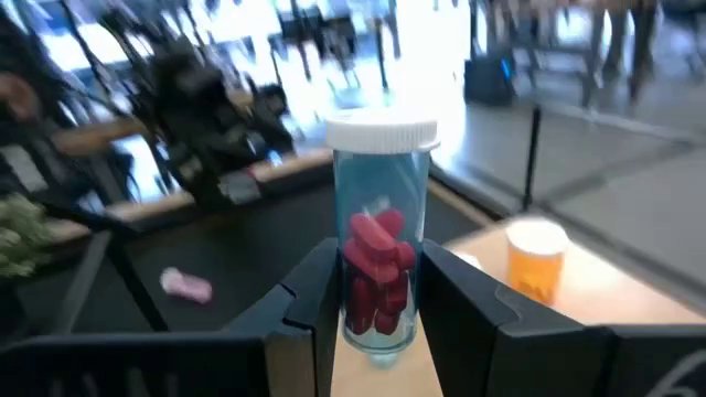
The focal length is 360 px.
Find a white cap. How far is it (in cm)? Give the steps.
Pixel: (368, 131)
Endpoints: (327, 131), (436, 131)
Size in pixels = 436 - 327 = 109 px
Actual size ~ 2.5 cm
Depth = focal length * actual size / size in pixels = 360 * 2.5 / 109 = 8.3 cm
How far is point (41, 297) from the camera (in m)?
0.50
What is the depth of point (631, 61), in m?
2.65
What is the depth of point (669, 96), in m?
2.68
